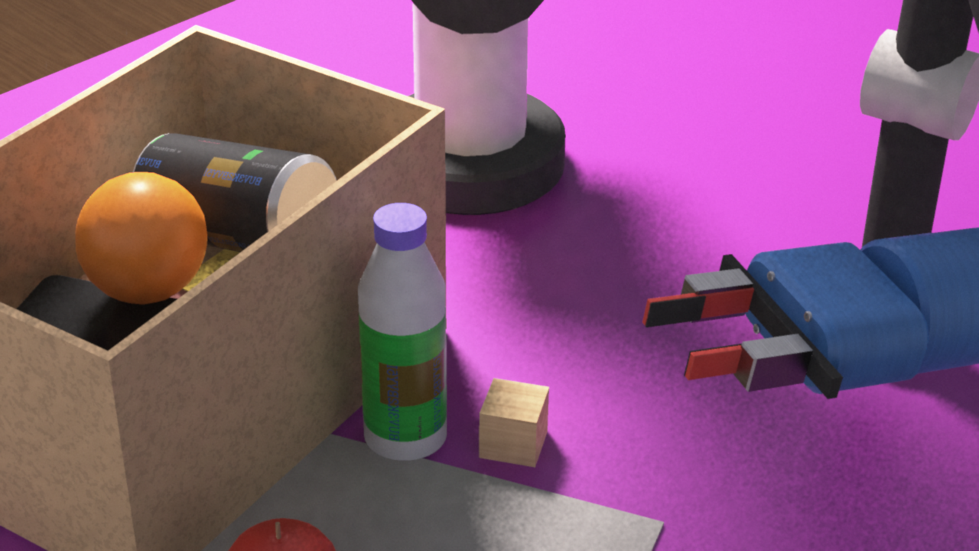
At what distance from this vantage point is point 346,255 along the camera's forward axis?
104.3cm

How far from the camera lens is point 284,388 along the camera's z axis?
1.031 metres

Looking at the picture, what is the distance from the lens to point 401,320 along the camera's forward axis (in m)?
1.014

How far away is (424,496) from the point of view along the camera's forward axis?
105.0 cm

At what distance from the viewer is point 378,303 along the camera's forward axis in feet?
3.323

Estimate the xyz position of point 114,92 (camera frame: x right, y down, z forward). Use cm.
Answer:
(-23.8, -11.6, 111.6)

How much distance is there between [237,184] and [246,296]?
0.107 metres

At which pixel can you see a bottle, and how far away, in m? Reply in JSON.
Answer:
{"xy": [402, 339], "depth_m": 1.022}

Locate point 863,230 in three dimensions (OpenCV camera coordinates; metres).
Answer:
(0.273, -0.033, 1.289)

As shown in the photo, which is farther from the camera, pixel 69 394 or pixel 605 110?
pixel 605 110

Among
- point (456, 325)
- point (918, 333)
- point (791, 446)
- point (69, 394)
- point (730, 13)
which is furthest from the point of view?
point (730, 13)

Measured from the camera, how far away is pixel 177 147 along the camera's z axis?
109.1 cm

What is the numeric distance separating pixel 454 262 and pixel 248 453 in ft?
0.920

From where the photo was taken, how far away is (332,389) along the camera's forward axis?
108.0 centimetres

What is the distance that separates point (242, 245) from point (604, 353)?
258mm

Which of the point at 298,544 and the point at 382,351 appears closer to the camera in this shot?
the point at 298,544

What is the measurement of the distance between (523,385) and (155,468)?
9.68 inches

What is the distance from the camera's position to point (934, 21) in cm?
103.2
